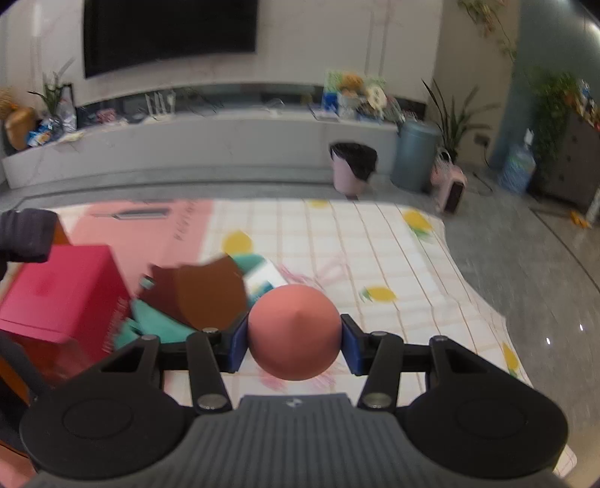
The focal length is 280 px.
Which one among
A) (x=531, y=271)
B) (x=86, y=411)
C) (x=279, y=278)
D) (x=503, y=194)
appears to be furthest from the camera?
(x=503, y=194)

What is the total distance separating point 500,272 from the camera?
104.4 cm

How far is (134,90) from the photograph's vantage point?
1428mm

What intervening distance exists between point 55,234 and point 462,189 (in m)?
1.53

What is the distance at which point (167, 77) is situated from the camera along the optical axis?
4.652 ft

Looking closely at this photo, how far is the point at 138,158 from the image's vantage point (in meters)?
1.49

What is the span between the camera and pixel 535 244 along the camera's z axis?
1264 mm

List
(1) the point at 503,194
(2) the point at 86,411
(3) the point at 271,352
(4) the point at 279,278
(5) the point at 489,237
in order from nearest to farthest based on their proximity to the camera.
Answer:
(2) the point at 86,411 → (3) the point at 271,352 → (4) the point at 279,278 → (5) the point at 489,237 → (1) the point at 503,194

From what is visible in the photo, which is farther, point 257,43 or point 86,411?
point 257,43

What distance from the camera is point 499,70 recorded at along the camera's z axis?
4.670 ft

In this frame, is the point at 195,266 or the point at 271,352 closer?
the point at 271,352

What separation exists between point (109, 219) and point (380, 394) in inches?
21.14

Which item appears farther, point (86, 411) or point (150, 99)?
point (150, 99)

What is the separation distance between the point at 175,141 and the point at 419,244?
59.22 inches

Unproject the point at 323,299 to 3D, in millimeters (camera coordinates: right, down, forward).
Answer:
(11, 27, 134)

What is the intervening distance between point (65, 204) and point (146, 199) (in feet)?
1.97

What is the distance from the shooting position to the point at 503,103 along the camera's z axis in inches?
62.78

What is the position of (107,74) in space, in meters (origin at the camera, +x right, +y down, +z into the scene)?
(-1.286, -1.159, 1.299)

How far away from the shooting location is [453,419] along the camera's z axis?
0.159 feet

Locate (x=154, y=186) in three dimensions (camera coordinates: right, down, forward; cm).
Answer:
(-79.8, -32.4, 138.7)

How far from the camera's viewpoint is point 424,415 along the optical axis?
0.169ft

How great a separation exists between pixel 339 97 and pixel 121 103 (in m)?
1.47

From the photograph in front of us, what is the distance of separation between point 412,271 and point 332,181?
47.26 inches
